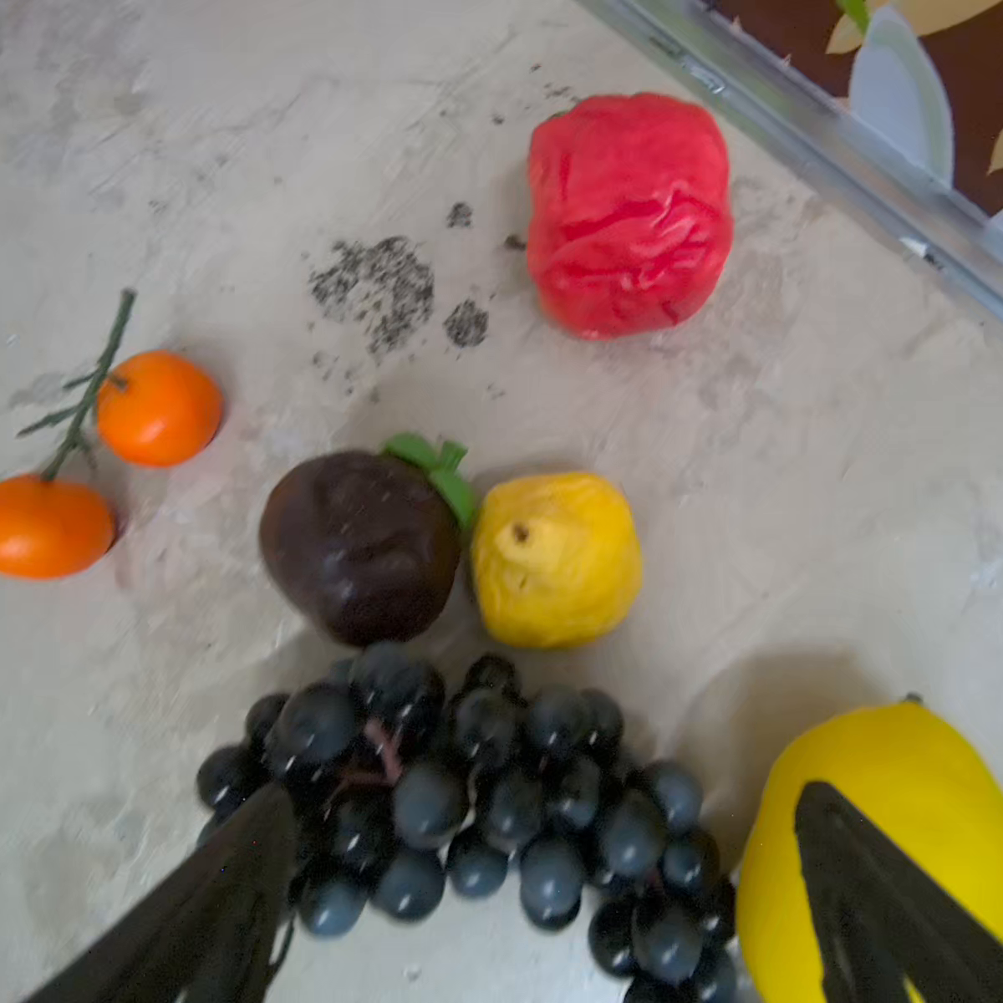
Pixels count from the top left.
1. Cropping away the upper part of the picture bit by bit, which of the dark round fruit at (410, 886) or the yellow lemon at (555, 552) is the last to remain?
A) the dark round fruit
B) the yellow lemon
A)
2. Plotting raw top-origin pixel (x, y) centers on a standard y-up chart, which point sits nearer the chart's bottom, the dark round fruit at (410, 886) or the yellow lemon?
A) the dark round fruit
B) the yellow lemon
B)
